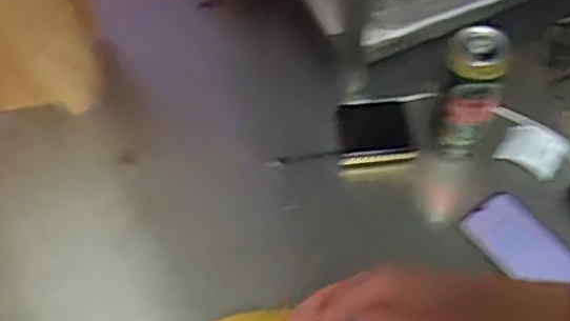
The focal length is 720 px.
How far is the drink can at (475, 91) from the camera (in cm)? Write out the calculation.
Edge pixels: (485, 25), (457, 158)
Physical size: about 14.7 cm
Size in the image = sqrt((485 - 457)^2 + (158 - 25)^2) = 136 px
Distance = focal length * physical size / size in the image = 720 * 14.7 / 136 = 77.8 cm
